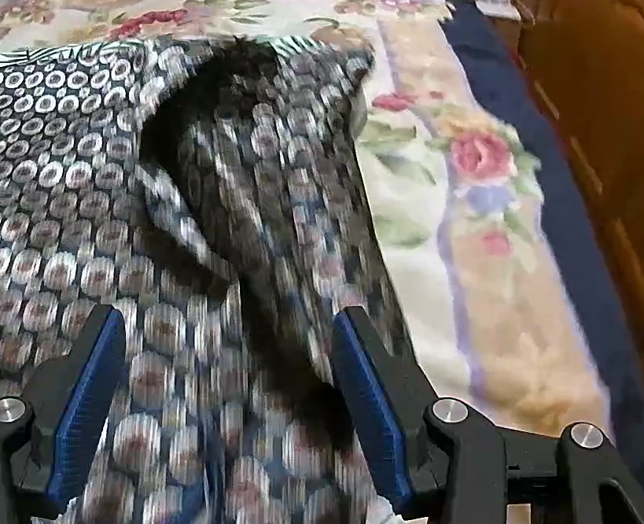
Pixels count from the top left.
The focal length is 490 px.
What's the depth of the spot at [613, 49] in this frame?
The camera is 124.8 cm from the spot at [613, 49].
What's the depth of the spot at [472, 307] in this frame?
The camera is 58.5 cm from the spot at [472, 307].
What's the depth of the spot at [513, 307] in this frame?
The camera is 58.6 cm from the spot at [513, 307].
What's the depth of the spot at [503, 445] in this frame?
The camera is 7.7 cm from the spot at [503, 445].
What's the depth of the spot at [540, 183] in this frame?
The camera is 75.3 cm from the spot at [540, 183].
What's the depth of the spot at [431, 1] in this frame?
The camera is 132.1 cm from the spot at [431, 1].
